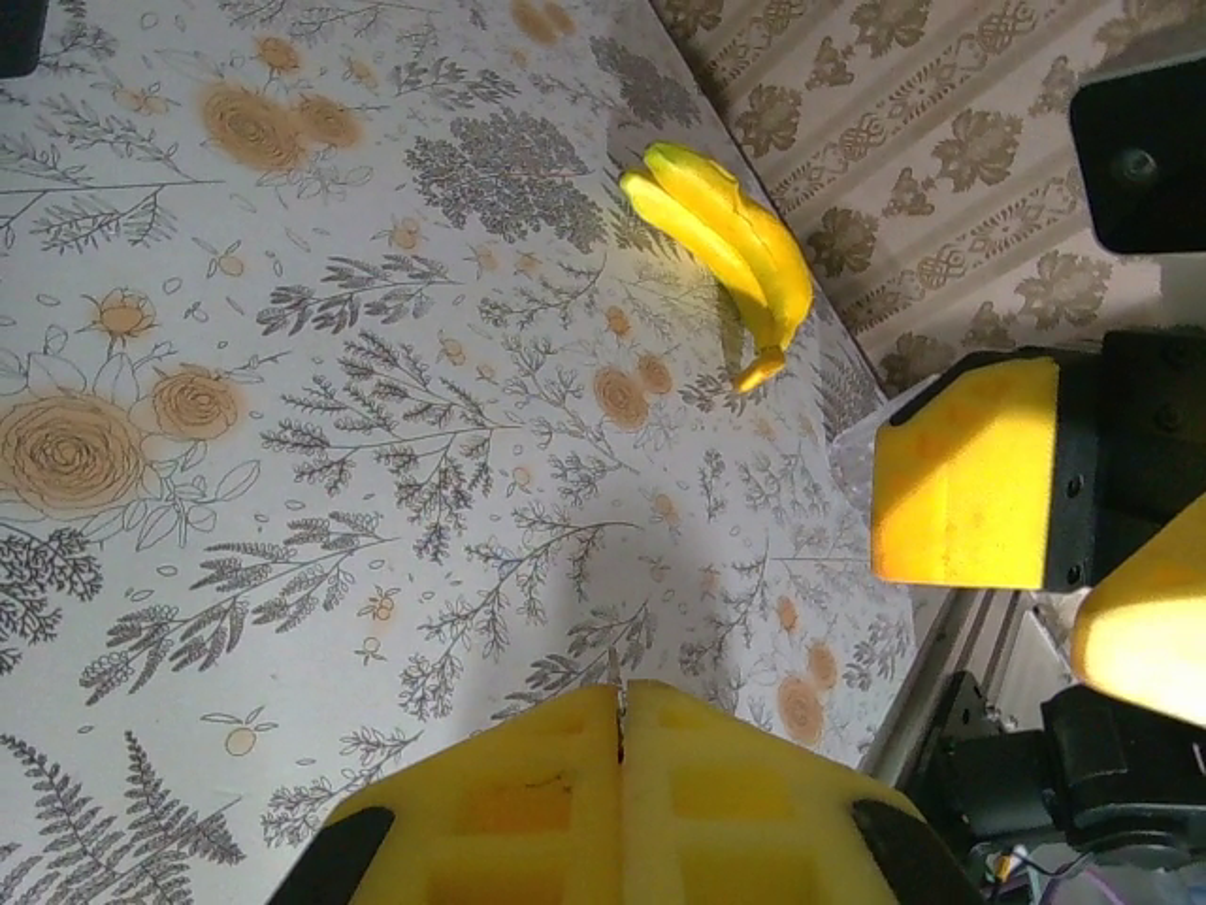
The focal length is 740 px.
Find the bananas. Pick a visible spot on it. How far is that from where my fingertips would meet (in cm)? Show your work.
Where the fingertips would meet: pixel (623, 722), depth ≈ 9.4 cm
Bananas: pixel (726, 236), depth ≈ 50.9 cm
Forward = object depth − fingertip depth = 50.9 − 9.4 = 41.5 cm
Right of the fingertips ≈ 7.9 cm
Down from the fingertips ≈ -18.5 cm
Straight-line distance = √(forward² + right² + down²) = √(41.5² + 7.9² + (-18.5)²) = 46.1 cm
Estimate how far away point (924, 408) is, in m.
0.176
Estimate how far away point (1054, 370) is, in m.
0.167
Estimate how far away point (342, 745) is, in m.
0.244
